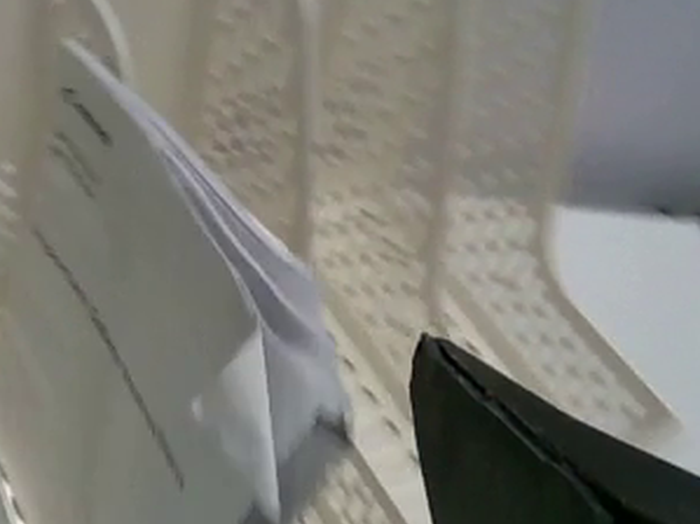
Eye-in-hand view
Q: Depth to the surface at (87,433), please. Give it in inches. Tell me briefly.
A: The surface at (87,433) appears at a camera distance of 15.2 in.
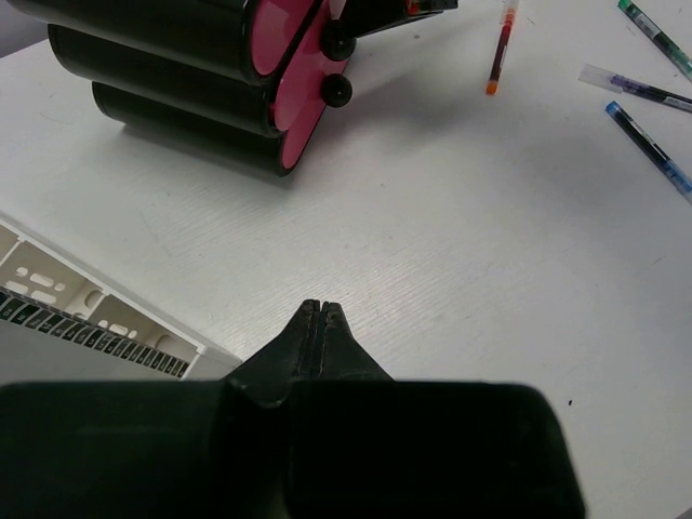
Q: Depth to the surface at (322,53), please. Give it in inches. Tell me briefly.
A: The surface at (322,53) appears at a camera distance of 13.9 in.
